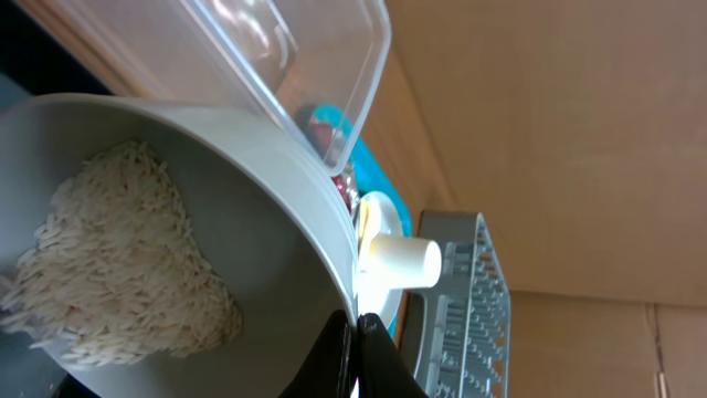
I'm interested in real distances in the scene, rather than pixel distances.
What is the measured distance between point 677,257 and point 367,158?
858 mm

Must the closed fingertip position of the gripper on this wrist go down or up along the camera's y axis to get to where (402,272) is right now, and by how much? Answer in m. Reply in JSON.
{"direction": "down", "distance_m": 0.054}

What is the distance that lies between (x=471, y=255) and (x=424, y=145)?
233mm

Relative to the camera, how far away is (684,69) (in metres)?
0.50

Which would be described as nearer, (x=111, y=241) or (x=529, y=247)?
(x=111, y=241)

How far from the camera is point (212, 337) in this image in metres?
0.14

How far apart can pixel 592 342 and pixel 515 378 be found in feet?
0.84

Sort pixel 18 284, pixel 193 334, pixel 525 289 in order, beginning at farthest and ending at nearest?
pixel 525 289
pixel 193 334
pixel 18 284

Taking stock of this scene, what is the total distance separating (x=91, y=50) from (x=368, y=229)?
0.32 meters

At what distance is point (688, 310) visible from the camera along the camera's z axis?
1.02m

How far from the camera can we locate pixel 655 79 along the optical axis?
0.52m

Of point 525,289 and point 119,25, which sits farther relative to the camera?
point 525,289

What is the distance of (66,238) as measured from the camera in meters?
0.11

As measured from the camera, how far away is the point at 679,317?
1022 millimetres

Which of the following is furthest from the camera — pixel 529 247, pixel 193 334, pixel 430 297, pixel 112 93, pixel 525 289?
pixel 525 289

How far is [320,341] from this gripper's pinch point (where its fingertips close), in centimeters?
2.2

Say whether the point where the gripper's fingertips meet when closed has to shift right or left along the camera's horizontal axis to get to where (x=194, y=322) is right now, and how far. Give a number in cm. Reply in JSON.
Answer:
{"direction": "left", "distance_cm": 5.8}

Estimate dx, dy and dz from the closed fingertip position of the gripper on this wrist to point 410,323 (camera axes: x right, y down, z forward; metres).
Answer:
(0.093, 0.168, 0.493)

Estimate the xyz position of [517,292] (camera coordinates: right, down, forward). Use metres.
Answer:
(0.562, 0.318, 1.232)

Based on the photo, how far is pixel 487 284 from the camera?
0.88 meters

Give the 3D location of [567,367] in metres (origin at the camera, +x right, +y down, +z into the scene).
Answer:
(0.638, 0.502, 1.066)

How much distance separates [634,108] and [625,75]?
70 mm

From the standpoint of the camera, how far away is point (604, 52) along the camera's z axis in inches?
19.98

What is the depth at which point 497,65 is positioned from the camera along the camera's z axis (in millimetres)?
568

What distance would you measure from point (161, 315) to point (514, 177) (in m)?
0.77

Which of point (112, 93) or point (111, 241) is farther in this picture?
point (112, 93)

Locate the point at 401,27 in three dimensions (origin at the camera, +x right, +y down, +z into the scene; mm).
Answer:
(74, -270, 559)
